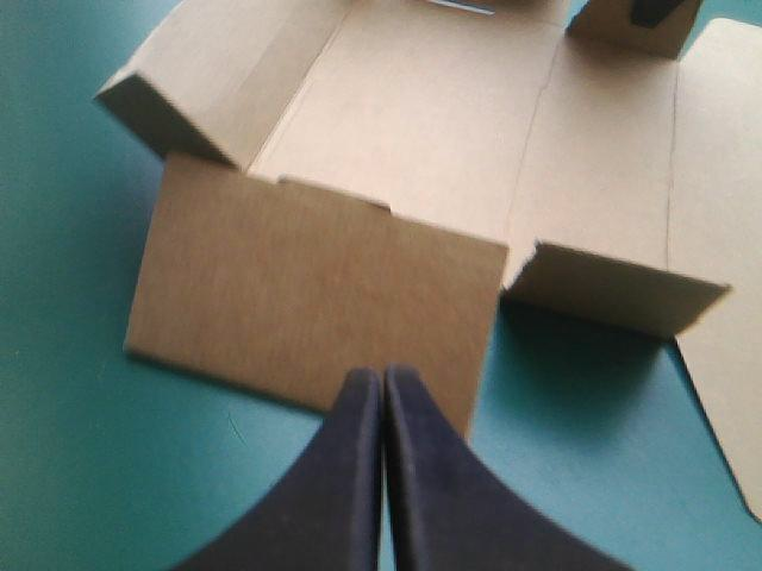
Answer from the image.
Could you estimate how far the box at 591,151 is from the fingertips of the gripper?
A: 32.2 cm
B: 14.3 cm
C: 9.5 cm
D: 21.4 cm
Answer: A
